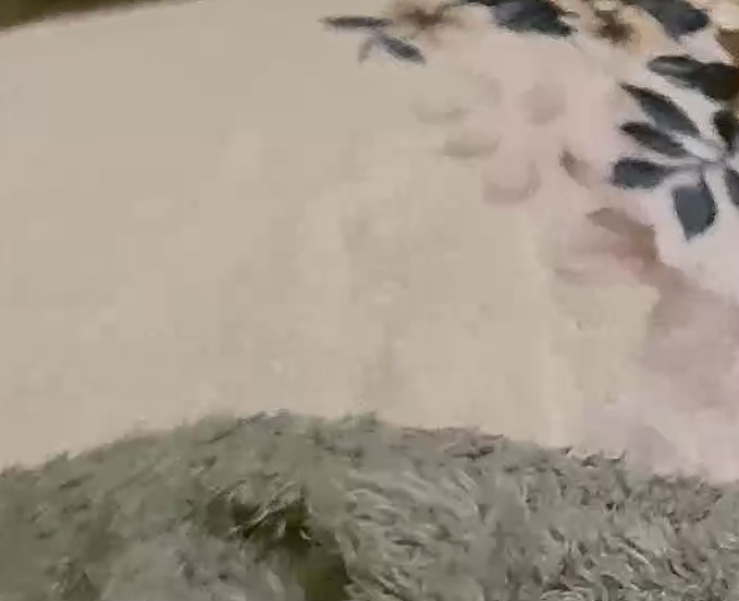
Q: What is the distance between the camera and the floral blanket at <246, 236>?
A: 0.184 metres.
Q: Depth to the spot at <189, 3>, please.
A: 0.235 metres.
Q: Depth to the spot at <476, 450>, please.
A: 0.152 metres.
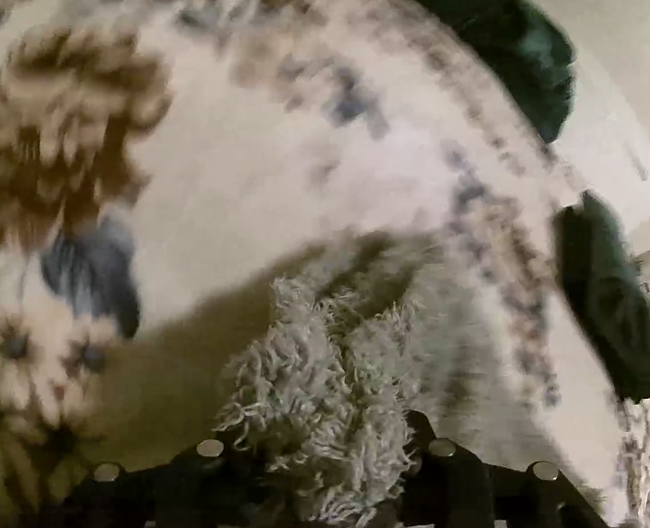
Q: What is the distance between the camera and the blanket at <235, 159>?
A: 0.177 metres.
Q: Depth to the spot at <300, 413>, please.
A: 0.088 metres.
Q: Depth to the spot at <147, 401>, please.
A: 0.109 metres.
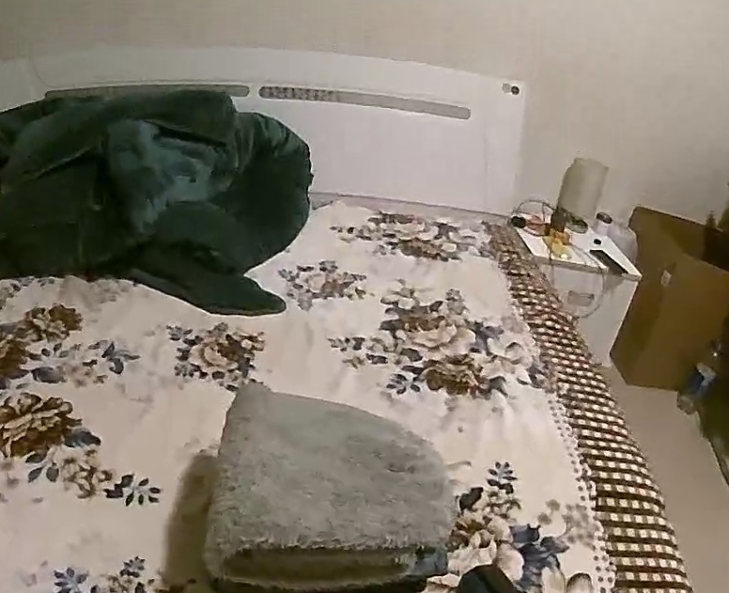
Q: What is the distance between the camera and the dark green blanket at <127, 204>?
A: 1.139 metres.
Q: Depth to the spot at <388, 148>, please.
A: 1.689 metres.
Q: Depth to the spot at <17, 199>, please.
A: 1.159 metres.
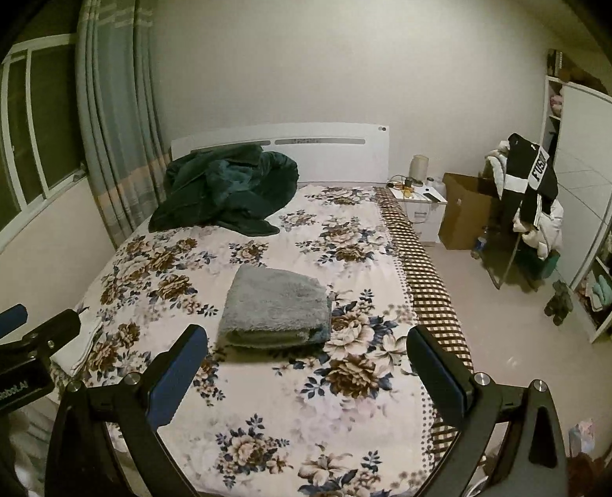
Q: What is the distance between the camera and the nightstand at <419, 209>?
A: 1.510 metres.
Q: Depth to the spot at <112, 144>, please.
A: 1.043 metres.
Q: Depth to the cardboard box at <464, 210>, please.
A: 1.419 metres.
